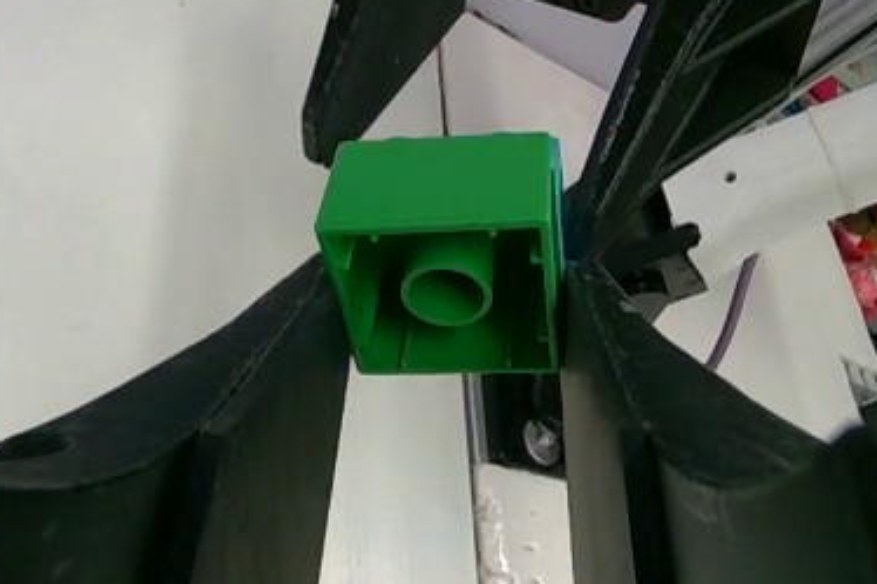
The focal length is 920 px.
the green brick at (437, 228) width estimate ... 3 centimeters
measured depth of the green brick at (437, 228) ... 12 centimeters
